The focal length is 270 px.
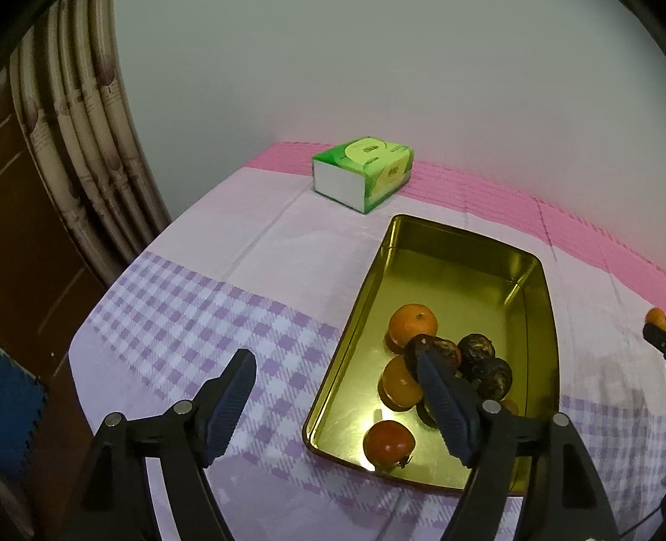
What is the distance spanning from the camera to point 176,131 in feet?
2.144

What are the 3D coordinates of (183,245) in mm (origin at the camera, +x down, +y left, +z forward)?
(-36, 205, 323)

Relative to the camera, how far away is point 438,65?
0.328m

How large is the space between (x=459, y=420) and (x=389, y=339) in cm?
15.9

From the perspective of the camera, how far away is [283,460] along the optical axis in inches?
6.19

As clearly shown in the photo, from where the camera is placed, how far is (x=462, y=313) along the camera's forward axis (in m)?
0.240

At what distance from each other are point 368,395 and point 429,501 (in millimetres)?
102

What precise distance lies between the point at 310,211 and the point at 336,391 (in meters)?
0.242

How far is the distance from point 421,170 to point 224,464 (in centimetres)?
50.9

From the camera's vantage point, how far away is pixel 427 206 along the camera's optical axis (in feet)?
1.213

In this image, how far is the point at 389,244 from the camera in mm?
293

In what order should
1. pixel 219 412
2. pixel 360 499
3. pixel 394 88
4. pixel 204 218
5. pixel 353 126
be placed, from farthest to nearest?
1. pixel 353 126
2. pixel 394 88
3. pixel 204 218
4. pixel 360 499
5. pixel 219 412

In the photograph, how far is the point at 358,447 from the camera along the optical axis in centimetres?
16.3

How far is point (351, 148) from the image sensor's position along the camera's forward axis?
1.180 feet

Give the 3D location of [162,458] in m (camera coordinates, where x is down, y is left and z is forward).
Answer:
(0.049, 0.045, 0.046)

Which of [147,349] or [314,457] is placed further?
[147,349]

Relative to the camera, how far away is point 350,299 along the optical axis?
0.840 ft

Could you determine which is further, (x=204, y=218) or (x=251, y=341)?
(x=204, y=218)

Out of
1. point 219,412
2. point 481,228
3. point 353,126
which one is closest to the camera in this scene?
point 219,412

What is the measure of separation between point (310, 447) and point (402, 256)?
0.731 ft

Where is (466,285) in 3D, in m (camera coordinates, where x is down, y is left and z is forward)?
(0.015, -0.144, 0.263)

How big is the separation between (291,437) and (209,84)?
745 mm

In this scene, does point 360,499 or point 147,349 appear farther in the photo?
point 147,349
